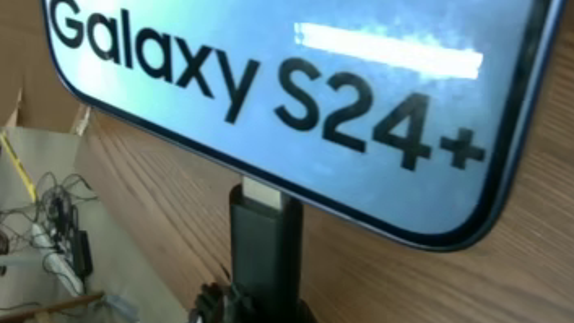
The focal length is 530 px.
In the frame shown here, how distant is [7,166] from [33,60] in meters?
2.970

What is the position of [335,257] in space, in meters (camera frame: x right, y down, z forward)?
(0.045, 0.087, 0.492)

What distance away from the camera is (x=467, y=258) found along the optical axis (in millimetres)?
408

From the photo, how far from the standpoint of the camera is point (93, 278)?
8.082 feet

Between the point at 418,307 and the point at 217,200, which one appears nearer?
the point at 418,307

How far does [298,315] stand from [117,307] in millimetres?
2400

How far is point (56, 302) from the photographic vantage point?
2.670m

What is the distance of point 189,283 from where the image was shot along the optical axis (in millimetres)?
632

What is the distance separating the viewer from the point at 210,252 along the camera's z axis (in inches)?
24.06

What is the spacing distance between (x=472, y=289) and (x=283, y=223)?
1.175 ft

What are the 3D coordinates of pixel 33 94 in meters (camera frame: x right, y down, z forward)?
(-0.385, -0.102, 0.788)

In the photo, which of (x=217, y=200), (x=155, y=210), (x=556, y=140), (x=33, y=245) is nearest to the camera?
(x=556, y=140)

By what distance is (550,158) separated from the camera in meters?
0.371

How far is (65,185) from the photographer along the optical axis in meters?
2.752

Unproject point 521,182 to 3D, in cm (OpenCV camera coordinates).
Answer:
(16.9, 1.5, 38.4)

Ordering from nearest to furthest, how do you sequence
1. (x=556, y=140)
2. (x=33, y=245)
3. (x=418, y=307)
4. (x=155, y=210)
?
1. (x=556, y=140)
2. (x=418, y=307)
3. (x=155, y=210)
4. (x=33, y=245)

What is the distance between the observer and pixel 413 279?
436 mm

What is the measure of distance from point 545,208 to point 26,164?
129.06 inches

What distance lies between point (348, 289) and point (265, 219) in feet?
1.354

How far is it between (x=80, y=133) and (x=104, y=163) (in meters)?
0.101

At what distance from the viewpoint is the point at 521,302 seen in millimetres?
379

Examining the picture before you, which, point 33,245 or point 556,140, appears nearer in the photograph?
point 556,140

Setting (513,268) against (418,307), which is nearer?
(513,268)
